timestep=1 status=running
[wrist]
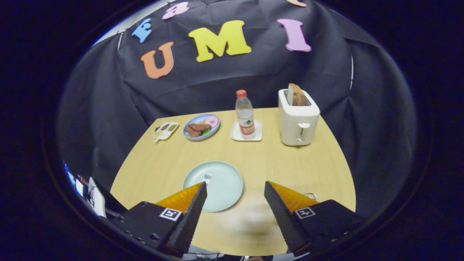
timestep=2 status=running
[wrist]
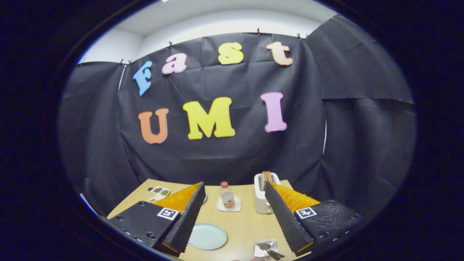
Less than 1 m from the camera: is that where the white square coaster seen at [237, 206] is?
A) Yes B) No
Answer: A
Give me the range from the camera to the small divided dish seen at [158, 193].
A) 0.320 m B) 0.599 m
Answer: B
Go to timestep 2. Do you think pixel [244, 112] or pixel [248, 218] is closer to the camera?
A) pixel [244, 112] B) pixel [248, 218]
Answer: B
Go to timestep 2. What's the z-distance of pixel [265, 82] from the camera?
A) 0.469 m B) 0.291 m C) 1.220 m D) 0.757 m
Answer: D
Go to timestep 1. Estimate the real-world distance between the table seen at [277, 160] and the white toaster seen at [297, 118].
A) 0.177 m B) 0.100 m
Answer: A
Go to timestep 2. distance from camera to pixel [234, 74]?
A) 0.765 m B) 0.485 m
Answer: A
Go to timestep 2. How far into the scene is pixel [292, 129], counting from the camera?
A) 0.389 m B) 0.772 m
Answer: B
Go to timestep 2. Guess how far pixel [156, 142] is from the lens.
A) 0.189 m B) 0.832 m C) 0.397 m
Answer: B
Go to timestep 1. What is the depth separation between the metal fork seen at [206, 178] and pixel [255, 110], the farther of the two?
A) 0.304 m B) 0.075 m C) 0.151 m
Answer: A
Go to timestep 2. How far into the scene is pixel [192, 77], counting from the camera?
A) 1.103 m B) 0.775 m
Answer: B
